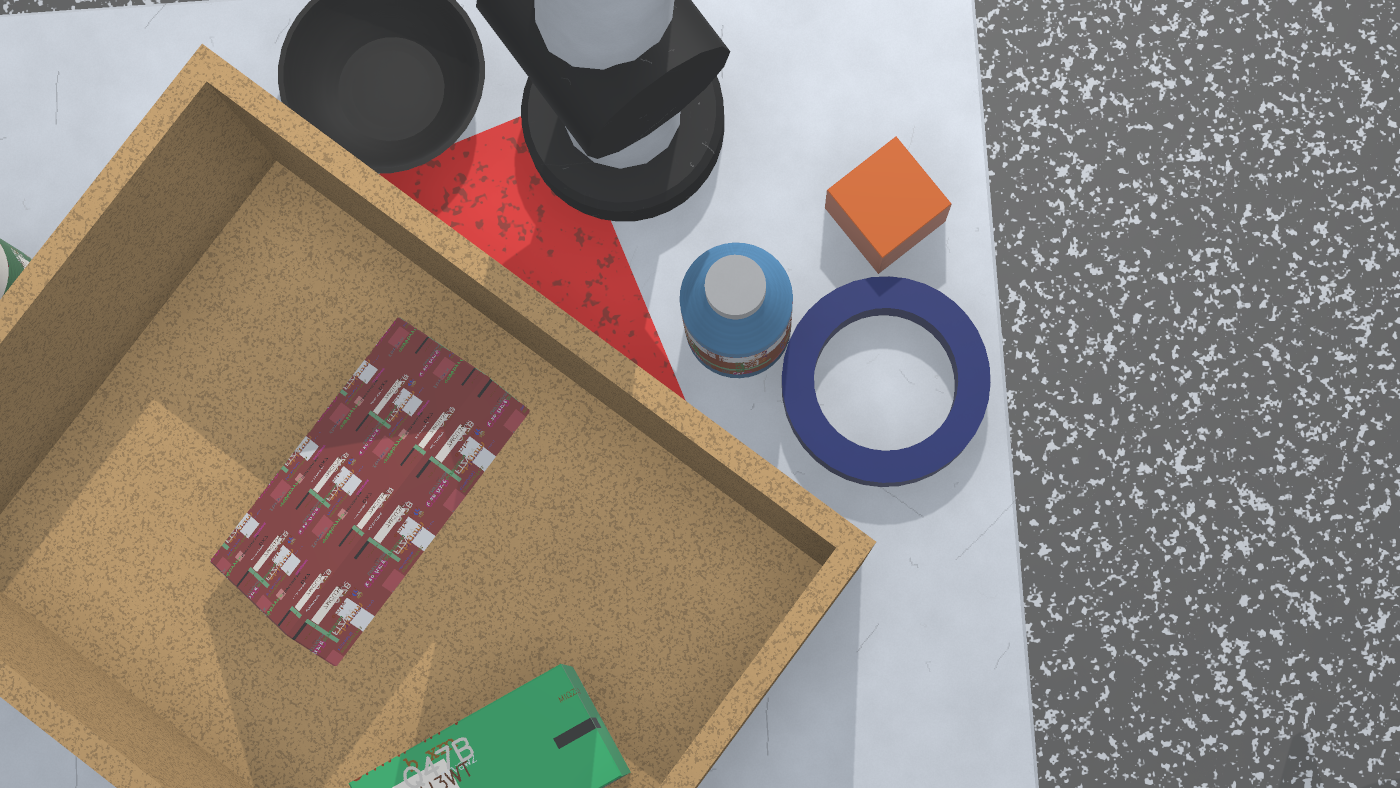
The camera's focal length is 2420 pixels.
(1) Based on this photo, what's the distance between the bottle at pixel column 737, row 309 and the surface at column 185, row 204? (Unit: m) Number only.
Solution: 0.29
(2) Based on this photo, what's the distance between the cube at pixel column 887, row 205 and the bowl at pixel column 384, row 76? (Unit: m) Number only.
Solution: 0.29
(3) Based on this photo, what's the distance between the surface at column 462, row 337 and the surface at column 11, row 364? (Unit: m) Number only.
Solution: 0.25
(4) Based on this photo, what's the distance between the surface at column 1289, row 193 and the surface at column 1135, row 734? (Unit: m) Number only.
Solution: 0.45
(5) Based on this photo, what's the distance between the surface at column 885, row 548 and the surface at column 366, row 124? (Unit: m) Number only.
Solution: 0.36
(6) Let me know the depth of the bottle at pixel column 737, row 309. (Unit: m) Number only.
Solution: 1.18
